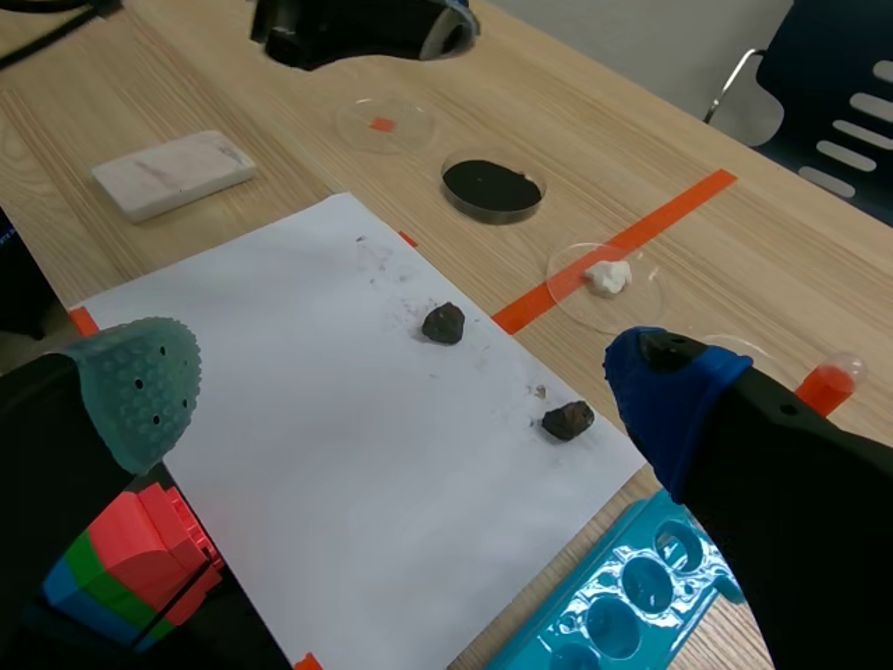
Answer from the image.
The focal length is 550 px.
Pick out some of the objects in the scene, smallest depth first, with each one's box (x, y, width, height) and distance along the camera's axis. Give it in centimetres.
colorful plastic block: [88, 491, 100, 118], 23.3 cm
colorful plastic block: [138, 484, 82, 139], 25.6 cm
white paper sheet: [85, 194, 557, 476], 30.5 cm
dark rock: [541, 401, 53, 40], 31.5 cm
dark rock: [421, 303, 44, 42], 35.0 cm
petri dish: [702, 334, 96, 55], 38.6 cm
white clay lump: [585, 261, 47, 35], 40.0 cm
petri dish: [546, 243, 121, 92], 40.8 cm
petri dish: [441, 148, 106, 77], 46.8 cm
petri dish: [336, 98, 99, 56], 50.5 cm
black chair: [705, 0, 188, 225], 97.7 cm

